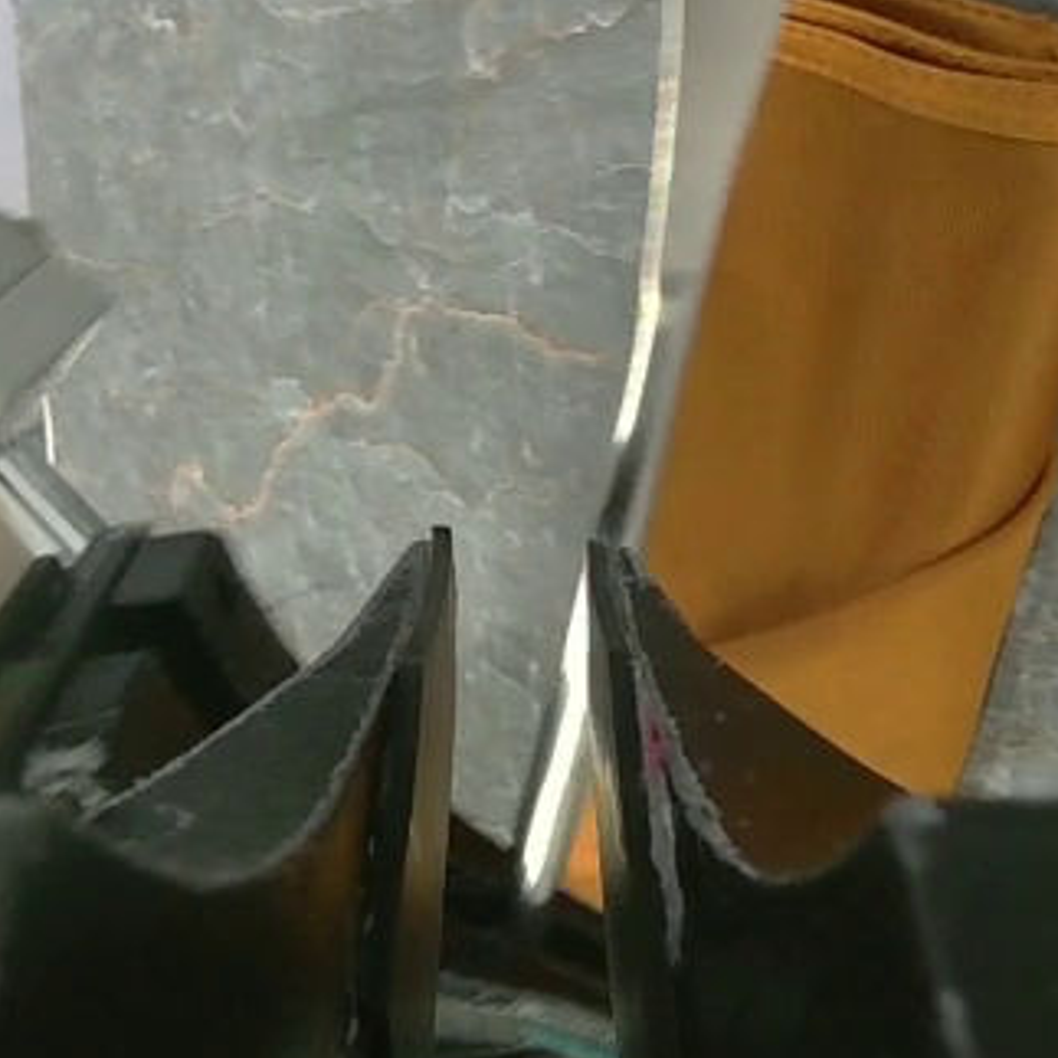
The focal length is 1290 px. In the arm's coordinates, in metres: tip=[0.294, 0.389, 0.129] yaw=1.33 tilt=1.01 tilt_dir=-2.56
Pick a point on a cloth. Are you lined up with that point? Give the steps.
Cloth: at (859, 473)
Spot straight below the gripper: (972, 420)
Gap right in the picture ≈ -0.022 m
Gap up in the picture ≈ -0.015 m
Picture right, in the arm's axes = (cos(yaw), sin(yaw)) = (cos(1.33), sin(1.33)) = (0.238, 0.971)
Picture up, in the arm's axes = (-sin(yaw), cos(yaw)) = (-0.971, 0.238)
Move = gap right · picture right + gap up · picture up = -0.022 · (0.238, 0.971) + (-0.015) · (-0.971, 0.238) = (0.009, -0.025) m
New position = tip + move = (0.294, 0.389) + (0.009, -0.025) = (0.303, 0.364) m
Distance to move = √(0.009² + (-0.025)²) = 0.027 m
Lined up (within 0.02 m)? 0.027 ≥ 0.02, so no
